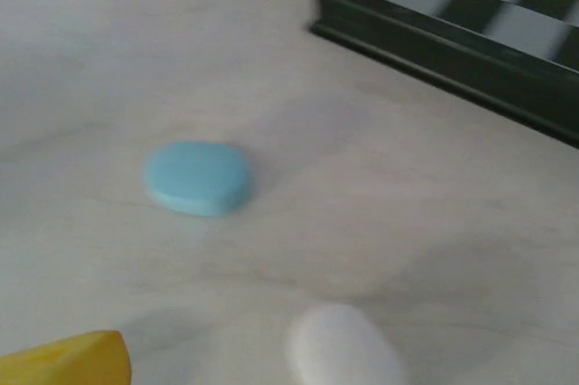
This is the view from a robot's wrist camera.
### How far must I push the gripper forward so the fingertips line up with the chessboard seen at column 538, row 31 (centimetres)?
23.8 cm

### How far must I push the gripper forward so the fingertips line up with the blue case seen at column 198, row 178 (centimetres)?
16.5 cm

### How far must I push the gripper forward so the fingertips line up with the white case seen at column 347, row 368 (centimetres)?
7.6 cm

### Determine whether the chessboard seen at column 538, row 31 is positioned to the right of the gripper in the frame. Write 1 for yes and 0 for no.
1

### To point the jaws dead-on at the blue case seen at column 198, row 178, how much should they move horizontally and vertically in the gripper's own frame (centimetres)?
8.6 cm to the left and 3.9 cm down

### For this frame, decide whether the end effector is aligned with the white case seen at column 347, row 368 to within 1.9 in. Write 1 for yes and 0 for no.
0

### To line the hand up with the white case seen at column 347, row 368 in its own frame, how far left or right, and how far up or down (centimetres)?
0.2 cm to the left and 9.0 cm down

